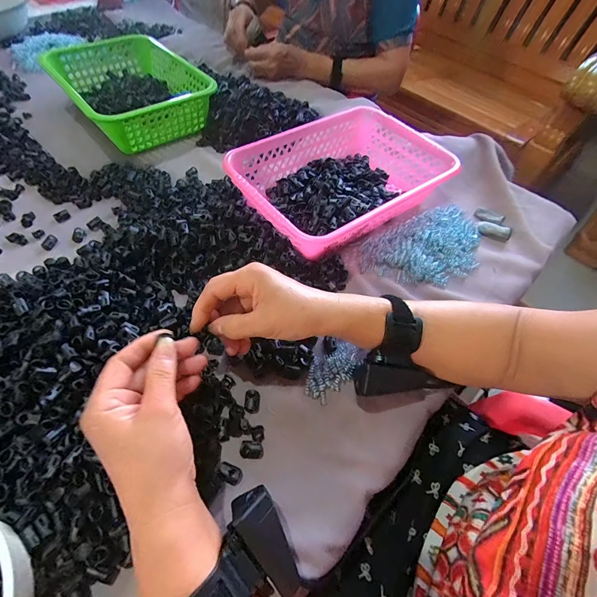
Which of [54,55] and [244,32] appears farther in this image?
[244,32]

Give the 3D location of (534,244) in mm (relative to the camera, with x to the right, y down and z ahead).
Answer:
(371, -85, 499)

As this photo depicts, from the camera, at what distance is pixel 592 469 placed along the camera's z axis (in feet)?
0.66

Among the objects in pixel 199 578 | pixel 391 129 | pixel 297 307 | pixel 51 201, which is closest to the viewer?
pixel 199 578

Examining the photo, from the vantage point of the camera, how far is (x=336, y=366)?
355mm

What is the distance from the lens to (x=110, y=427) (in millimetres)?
215

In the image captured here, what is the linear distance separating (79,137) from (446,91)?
1.36 meters

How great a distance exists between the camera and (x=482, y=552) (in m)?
0.22

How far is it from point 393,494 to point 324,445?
13.9 cm

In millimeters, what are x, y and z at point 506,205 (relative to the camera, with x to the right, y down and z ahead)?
(354, -159, 541)

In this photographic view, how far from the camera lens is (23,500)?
260 mm

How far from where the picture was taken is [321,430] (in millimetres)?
317

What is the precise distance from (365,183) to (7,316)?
1.640 ft

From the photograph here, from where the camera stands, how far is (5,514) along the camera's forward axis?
0.26 meters

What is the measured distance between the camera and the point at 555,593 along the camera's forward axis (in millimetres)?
186

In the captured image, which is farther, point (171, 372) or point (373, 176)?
point (373, 176)

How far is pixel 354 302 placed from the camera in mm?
303

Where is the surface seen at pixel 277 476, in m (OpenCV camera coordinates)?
(-0.019, 0.165, 0.295)

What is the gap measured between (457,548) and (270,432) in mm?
189

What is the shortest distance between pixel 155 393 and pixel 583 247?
1593mm

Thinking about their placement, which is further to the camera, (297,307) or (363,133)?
(363,133)

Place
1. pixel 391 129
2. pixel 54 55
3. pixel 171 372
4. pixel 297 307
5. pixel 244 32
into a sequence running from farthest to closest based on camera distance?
pixel 244 32 > pixel 54 55 > pixel 391 129 > pixel 297 307 > pixel 171 372

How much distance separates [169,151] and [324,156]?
0.28 metres
